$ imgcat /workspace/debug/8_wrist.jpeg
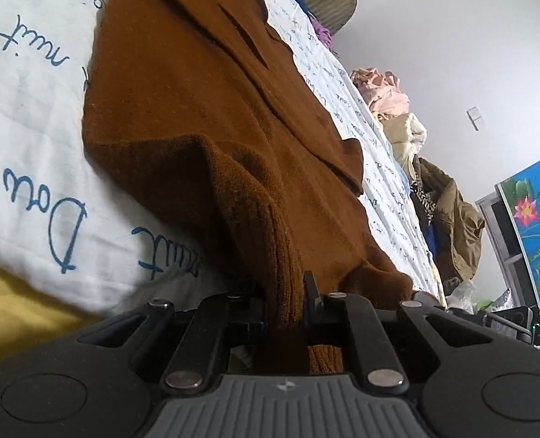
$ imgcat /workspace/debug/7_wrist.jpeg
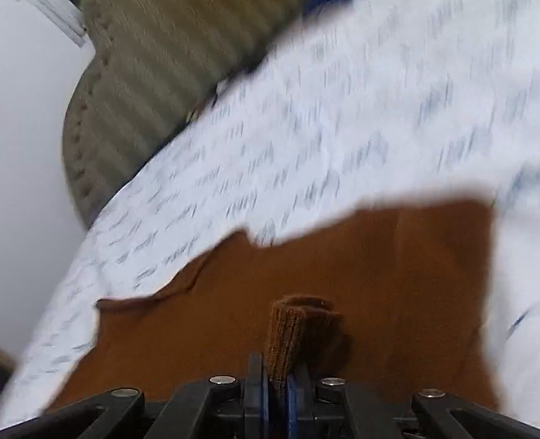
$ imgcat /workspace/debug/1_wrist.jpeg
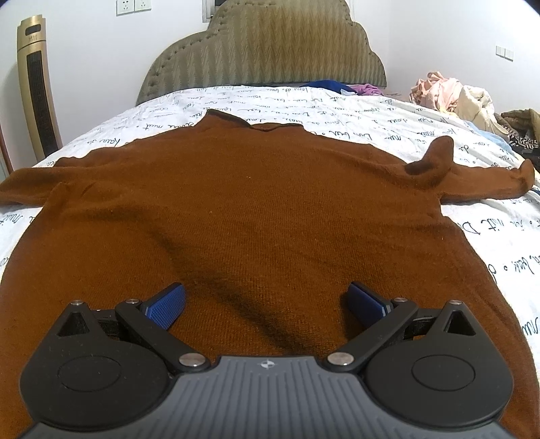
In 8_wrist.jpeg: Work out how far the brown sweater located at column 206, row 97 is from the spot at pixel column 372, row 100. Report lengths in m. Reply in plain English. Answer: About 1.22 meters, straight-line.
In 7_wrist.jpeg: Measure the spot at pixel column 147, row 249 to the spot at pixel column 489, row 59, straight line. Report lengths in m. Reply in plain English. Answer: 0.41 meters or so.
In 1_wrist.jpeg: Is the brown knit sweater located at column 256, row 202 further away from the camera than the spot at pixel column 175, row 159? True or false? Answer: False
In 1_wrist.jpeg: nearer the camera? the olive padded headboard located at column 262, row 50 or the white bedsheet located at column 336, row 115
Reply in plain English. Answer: The white bedsheet.
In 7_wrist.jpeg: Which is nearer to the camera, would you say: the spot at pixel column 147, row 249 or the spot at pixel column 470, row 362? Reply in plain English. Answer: Should be the spot at pixel column 470, row 362.
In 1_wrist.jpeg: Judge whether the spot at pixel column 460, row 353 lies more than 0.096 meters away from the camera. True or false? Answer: False
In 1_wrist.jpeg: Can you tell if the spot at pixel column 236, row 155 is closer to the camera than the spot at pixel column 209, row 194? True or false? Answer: False
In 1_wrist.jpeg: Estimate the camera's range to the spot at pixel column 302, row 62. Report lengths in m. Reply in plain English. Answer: Roughly 1.37 meters from the viewpoint.
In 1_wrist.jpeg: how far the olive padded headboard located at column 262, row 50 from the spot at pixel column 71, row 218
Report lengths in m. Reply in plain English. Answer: Looks like 1.41 meters.
